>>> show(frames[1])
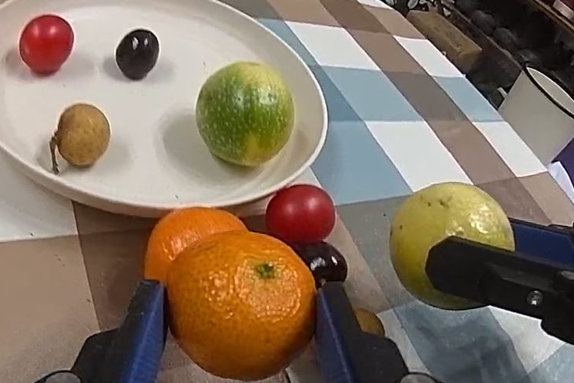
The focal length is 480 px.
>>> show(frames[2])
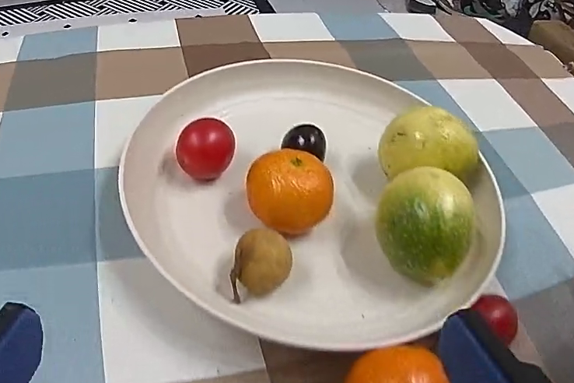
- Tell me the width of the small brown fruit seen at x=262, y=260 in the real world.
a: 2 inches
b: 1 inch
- b: 1 inch
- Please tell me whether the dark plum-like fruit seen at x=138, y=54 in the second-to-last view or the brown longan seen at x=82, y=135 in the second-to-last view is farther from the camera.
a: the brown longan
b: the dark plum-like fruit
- b: the dark plum-like fruit
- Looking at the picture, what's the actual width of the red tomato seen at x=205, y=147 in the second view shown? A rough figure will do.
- 1 inch
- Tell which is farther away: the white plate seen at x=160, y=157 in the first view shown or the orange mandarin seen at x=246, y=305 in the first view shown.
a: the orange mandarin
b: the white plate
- b: the white plate
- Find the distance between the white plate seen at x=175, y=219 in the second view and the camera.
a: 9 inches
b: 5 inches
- a: 9 inches
